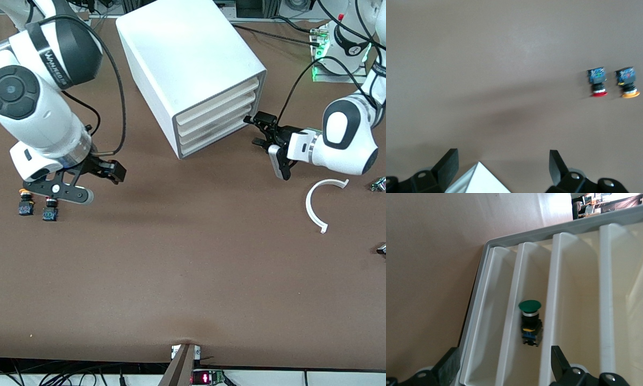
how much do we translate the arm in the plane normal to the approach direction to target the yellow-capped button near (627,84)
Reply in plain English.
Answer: For a straight-on approach to the yellow-capped button near (627,84), shift the end effector 319 mm right and 64 mm up.
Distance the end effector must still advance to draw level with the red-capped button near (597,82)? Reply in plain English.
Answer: To be level with the red-capped button near (597,82), the gripper must still advance 259 mm.
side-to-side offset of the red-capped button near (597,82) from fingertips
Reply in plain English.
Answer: The off-center distance of the red-capped button near (597,82) from the gripper centerline is 233 mm right.
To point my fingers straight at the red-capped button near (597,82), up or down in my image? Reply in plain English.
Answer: Going by the hand-eye camera, the hand must shift toward the red-capped button near (597,82) up.
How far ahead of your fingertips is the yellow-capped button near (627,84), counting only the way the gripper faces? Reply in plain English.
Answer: In the pointing direction, the distance still to close between the jaws and the yellow-capped button near (627,84) is 261 mm.
